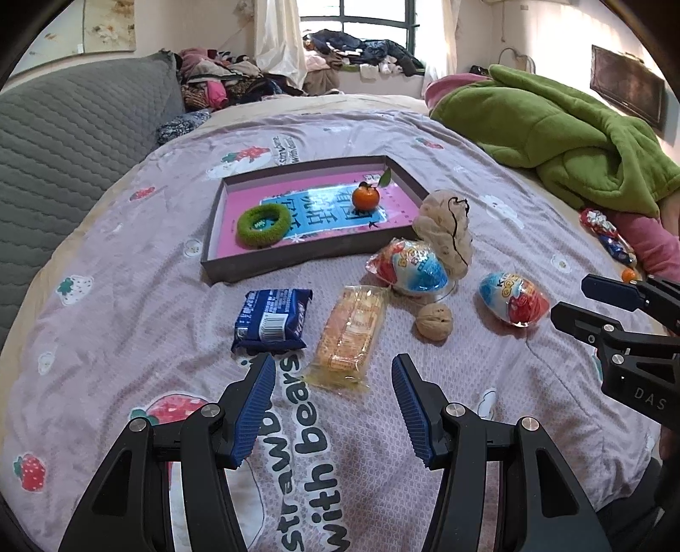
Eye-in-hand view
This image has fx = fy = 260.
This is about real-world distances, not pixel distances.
Quick check: how far is the spot at pixel [313, 248] from the spot at pixel [249, 334]? Reply in plain English.
approx 11.8 cm
Quick check: how far is the spot at pixel [228, 174] from the spot at pixel [376, 164]? Reply in plain English.
approx 29.2 cm
Quick check: how far is the spot at pixel [194, 469] from the spot at pixel [457, 209]? Reply in plain English.
approx 29.8 cm
Which of these is closer to the viewer: the spot at pixel [194, 469] or the spot at pixel [228, 174]? Reply in plain English.
The spot at pixel [194, 469] is nearer.
